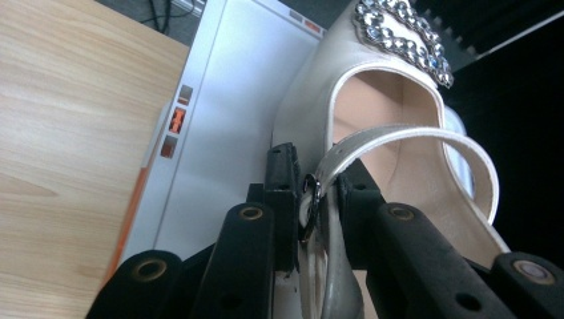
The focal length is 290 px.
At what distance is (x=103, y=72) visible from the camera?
0.28 metres

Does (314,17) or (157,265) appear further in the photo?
(314,17)

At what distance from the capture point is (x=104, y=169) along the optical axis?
260 millimetres

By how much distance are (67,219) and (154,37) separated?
0.673ft

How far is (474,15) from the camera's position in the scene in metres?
1.84

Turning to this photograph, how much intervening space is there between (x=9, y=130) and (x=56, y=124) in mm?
30

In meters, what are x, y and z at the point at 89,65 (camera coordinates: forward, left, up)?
(0.276, 0.185, 0.091)

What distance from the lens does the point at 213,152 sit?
136 millimetres

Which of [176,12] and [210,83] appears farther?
[176,12]

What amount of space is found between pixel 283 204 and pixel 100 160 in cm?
24.6

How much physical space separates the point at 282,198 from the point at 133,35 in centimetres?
31.3

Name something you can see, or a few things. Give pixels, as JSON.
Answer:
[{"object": "sandal", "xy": [391, 125]}]

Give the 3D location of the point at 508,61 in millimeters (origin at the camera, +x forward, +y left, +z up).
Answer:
(1068, -845, 366)

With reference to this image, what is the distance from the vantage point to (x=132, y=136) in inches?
10.99

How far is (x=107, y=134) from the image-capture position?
0.879ft

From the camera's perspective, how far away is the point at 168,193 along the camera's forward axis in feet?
0.39

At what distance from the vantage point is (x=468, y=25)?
1.92 metres

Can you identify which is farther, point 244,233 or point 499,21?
point 499,21
